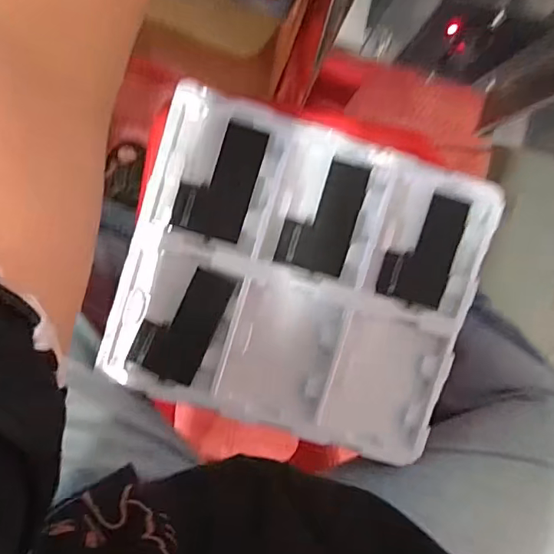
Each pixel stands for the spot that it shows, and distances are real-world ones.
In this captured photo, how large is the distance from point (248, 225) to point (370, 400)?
206 millimetres

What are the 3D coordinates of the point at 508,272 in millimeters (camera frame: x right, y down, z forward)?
(503, -9, 1046)

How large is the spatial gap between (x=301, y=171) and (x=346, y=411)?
0.232m

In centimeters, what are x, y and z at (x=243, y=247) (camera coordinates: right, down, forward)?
(-3.1, -2.7, 44.4)

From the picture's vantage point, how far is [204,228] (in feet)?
1.447

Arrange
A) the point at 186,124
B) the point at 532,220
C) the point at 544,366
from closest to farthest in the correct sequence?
1. the point at 186,124
2. the point at 544,366
3. the point at 532,220

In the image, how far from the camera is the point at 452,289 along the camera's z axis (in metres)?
0.462

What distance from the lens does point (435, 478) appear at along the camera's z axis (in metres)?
0.495

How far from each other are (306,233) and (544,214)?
747 millimetres

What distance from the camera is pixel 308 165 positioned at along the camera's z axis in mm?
443

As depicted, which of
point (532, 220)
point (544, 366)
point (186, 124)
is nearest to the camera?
point (186, 124)

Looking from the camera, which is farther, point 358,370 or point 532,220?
point 532,220

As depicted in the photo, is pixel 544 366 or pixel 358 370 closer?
pixel 358 370

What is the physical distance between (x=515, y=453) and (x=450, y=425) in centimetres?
6.6

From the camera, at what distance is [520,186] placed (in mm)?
988

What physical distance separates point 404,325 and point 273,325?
126 mm

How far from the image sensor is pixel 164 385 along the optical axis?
447 mm

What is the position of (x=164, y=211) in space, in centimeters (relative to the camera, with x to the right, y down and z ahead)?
(-10.1, -5.9, 43.4)

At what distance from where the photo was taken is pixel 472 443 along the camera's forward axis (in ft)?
1.652

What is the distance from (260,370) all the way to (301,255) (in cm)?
11.5

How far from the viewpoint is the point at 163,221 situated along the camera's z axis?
0.434 metres

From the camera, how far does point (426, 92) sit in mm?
879

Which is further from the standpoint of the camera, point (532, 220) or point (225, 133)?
point (532, 220)
